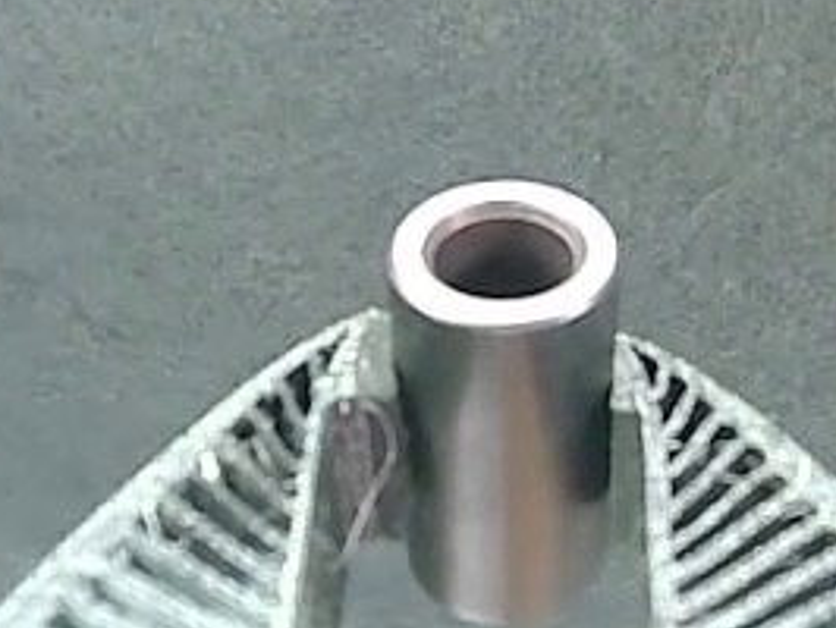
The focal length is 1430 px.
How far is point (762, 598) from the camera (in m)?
0.096
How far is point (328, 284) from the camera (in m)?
0.269
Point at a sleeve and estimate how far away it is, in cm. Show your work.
Position in the image: (501, 450)
Endpoints: (502, 180), (502, 623)
Apparent size = 623 - 180 = 443 px
Real size ≈ 4.1 cm
Distance from the camera = focal length * real size / apparent size = 1430 * 4.1 / 443 = 13.2 cm
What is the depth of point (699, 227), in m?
0.301
